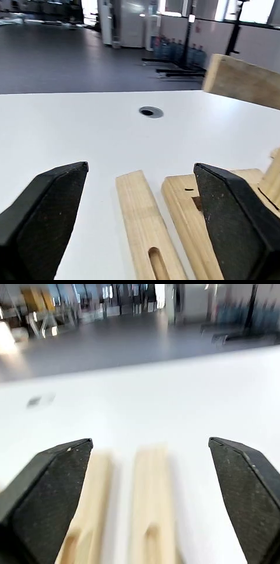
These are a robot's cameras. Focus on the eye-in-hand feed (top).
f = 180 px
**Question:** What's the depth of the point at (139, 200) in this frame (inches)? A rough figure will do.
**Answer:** 7 inches

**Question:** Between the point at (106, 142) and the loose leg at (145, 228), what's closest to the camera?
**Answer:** The loose leg at (145, 228)

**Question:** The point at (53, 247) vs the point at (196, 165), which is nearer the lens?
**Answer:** The point at (53, 247)

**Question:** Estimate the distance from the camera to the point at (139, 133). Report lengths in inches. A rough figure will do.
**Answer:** 13 inches

